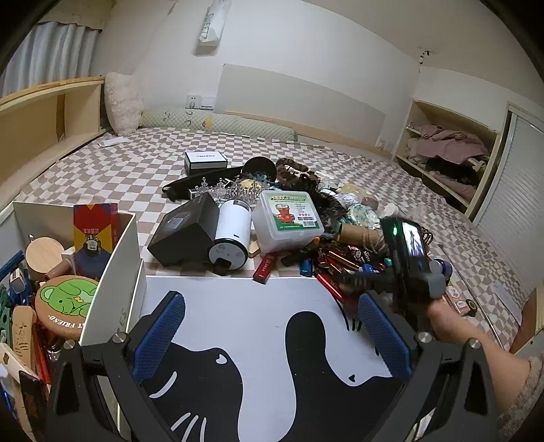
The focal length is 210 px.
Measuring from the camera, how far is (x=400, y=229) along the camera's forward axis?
226 millimetres

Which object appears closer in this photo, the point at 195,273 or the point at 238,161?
the point at 195,273

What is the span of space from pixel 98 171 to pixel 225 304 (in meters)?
0.56

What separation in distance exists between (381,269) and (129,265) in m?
0.45

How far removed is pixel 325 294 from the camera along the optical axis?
1.047 feet

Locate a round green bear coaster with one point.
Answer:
(66, 306)

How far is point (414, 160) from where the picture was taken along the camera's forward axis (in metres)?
1.26

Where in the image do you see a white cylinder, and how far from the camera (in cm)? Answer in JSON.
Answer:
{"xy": [230, 238], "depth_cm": 29.6}

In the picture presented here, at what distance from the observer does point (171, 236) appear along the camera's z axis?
270mm

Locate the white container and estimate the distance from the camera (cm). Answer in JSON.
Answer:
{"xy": [116, 272], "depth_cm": 15.1}

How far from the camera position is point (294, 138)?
3.746 ft

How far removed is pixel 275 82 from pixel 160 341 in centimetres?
131.0

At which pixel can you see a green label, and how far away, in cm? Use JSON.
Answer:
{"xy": [287, 219], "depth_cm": 33.1}

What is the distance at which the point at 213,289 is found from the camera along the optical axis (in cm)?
28.7

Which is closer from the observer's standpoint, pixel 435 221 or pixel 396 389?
pixel 396 389

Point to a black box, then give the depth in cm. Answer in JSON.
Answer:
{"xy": [185, 235], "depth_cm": 27.1}

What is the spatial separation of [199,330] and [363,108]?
1545mm

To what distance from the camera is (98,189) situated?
1.295 feet

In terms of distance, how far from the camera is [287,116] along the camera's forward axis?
1144 millimetres

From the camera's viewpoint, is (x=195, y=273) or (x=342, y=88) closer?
(x=195, y=273)

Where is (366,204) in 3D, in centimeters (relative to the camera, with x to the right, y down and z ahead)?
(25.9, -7.9, 51.8)

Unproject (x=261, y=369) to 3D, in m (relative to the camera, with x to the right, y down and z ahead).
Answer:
(-0.009, 0.157, 0.204)
